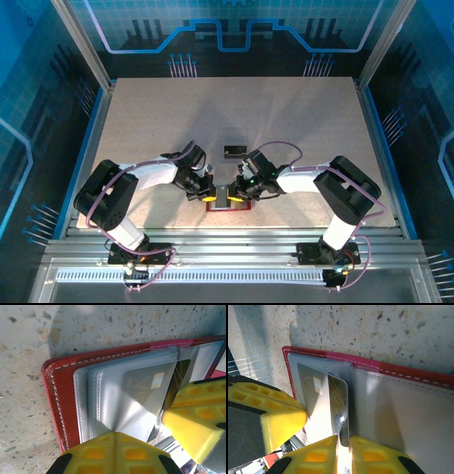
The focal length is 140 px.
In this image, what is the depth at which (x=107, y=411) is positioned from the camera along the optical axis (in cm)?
7.5

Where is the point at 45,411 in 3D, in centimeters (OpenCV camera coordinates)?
(-3.3, 1.1, 6.7)

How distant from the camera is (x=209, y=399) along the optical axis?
0.10m

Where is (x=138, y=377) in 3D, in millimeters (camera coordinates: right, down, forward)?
(13, -7, 74)

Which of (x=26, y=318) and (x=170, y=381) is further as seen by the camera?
(x=170, y=381)

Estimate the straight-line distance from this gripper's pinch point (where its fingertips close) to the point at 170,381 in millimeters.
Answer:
56

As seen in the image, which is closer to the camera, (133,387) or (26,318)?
(26,318)

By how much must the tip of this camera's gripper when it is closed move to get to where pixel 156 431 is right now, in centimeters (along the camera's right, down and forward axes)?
(4.2, 0.8, 4.5)

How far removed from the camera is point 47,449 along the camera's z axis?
0.08 meters

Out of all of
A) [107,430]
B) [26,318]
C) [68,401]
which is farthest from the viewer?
[107,430]

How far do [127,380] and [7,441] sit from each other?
0.06m

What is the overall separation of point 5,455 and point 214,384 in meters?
0.15

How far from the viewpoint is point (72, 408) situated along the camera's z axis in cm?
6.7

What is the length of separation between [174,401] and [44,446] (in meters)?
0.10

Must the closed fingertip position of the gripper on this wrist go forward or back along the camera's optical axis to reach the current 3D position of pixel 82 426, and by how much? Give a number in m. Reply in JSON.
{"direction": "back", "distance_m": 0.017}

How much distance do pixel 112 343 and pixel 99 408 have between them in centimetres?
3.3

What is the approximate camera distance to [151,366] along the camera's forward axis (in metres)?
0.08

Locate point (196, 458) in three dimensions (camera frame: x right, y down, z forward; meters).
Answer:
(0.058, 0.048, 0.094)

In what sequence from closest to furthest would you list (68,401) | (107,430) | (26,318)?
(26,318) → (68,401) → (107,430)

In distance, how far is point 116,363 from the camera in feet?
0.21

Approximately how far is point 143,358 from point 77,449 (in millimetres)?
57

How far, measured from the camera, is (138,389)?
0.08 meters

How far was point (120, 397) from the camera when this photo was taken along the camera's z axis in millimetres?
74

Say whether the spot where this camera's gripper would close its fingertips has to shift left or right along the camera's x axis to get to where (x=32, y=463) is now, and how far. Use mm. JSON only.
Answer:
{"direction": "left", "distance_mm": 49}

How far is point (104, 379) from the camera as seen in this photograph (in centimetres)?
6.2

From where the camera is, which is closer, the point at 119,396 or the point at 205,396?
the point at 119,396

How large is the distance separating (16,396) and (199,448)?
109 mm
